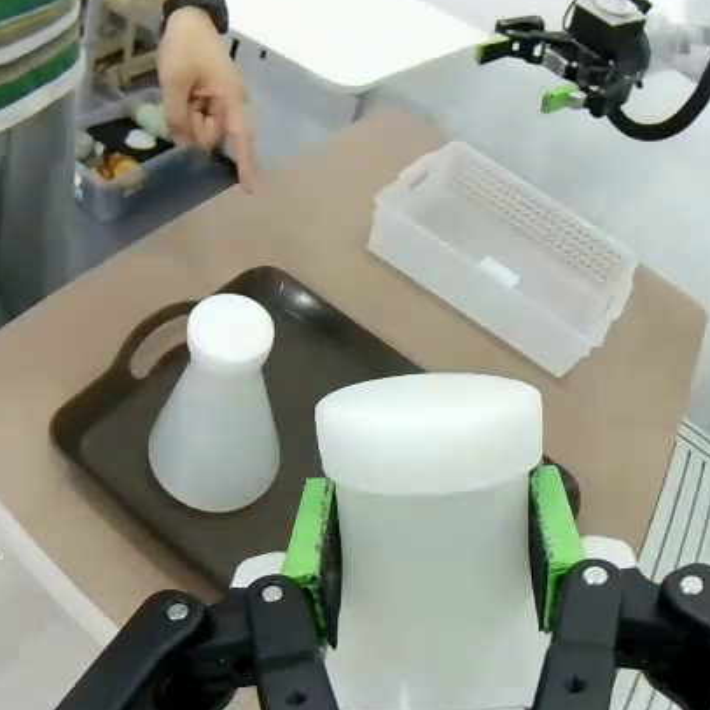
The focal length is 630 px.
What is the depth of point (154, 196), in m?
1.955
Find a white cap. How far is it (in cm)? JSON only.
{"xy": [229, 331], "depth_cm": 36.6}
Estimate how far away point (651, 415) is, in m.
0.703
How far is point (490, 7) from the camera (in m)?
1.601
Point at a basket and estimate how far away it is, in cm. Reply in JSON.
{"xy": [464, 226], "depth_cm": 81.2}
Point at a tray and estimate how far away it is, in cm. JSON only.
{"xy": [324, 350], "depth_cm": 60.2}
